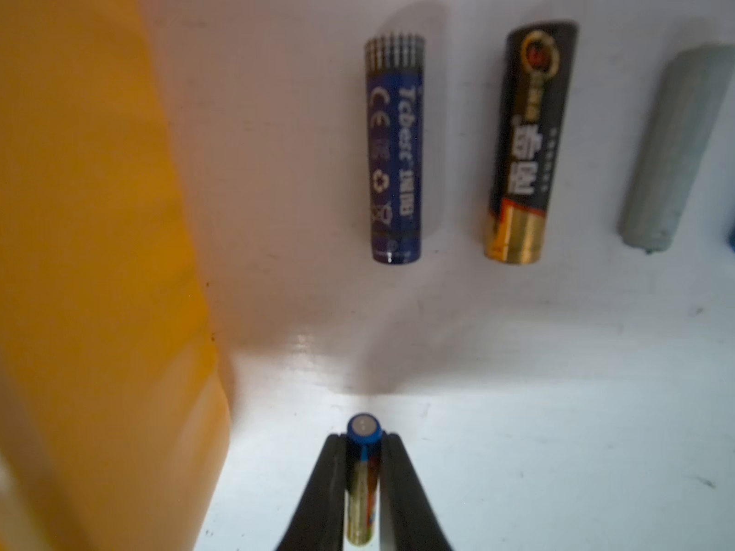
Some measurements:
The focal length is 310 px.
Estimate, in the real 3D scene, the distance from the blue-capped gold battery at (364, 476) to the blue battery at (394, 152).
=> 82 millimetres
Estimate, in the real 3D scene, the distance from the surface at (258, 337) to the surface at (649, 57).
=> 124 millimetres
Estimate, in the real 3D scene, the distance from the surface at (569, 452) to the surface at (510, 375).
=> 42 millimetres
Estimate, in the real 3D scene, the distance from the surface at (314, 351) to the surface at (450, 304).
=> 46 millimetres
